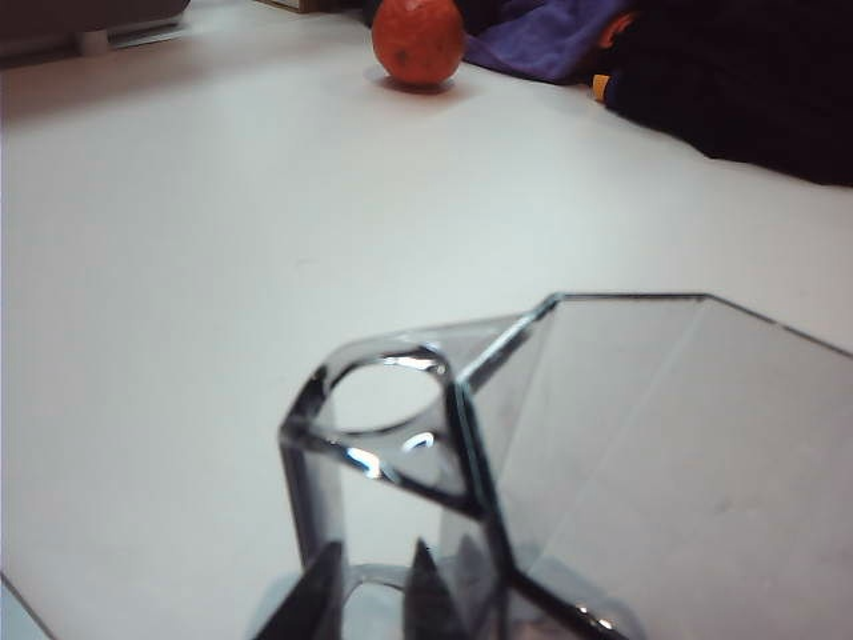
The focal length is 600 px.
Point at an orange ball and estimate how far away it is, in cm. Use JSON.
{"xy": [417, 43], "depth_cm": 48.5}
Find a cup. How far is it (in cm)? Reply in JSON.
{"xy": [640, 455], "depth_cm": 22.3}
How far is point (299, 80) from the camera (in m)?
0.51
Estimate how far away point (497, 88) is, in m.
0.55
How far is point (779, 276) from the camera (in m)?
0.33
